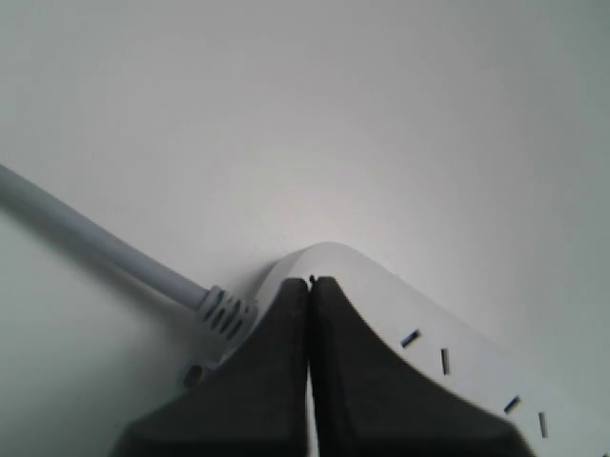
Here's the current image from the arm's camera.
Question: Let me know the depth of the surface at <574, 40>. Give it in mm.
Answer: 279mm

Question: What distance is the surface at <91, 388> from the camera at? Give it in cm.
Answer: 13.4cm

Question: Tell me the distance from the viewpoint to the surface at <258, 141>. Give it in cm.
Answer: 17.6cm

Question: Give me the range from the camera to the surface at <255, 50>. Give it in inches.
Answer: 7.3in

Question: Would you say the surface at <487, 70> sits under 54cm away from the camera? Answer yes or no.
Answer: yes

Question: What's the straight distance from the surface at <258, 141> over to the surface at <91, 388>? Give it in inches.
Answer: 3.8in

